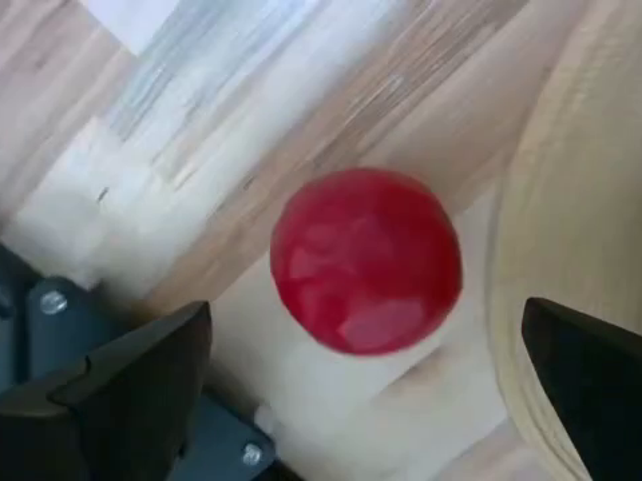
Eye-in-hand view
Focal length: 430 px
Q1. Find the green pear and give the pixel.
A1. I can't answer that: there isn't a green pear in the photo.

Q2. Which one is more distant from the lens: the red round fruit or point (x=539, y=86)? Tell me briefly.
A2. Farther: point (x=539, y=86)

